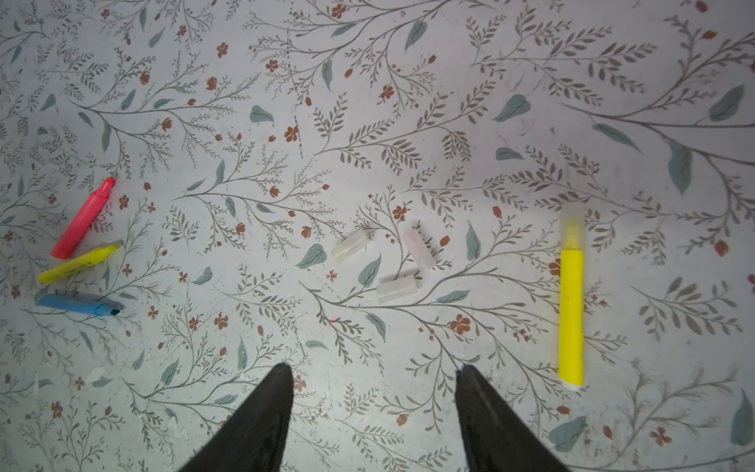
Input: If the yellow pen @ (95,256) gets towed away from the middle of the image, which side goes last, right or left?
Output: right
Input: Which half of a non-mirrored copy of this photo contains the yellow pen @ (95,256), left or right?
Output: left
